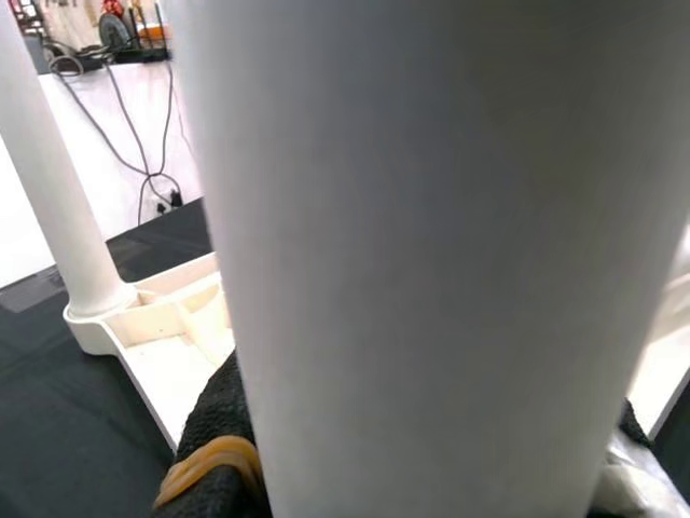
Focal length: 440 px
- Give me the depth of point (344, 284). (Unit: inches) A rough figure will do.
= 2
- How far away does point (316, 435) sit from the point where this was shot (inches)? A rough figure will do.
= 2
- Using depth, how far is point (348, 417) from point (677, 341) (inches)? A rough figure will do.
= 11
